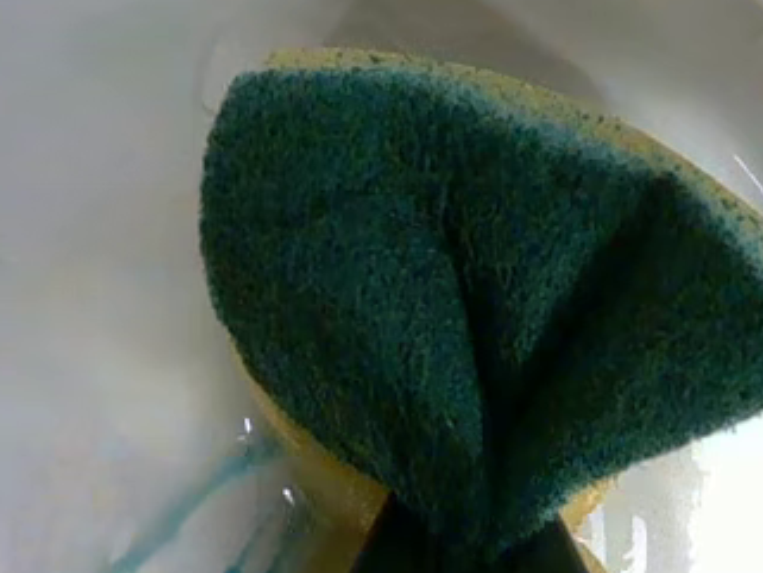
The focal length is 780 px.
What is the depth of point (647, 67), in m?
0.120
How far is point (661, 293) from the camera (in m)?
0.075
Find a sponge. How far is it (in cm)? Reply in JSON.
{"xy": [512, 305], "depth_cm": 7.9}
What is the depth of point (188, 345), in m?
0.101
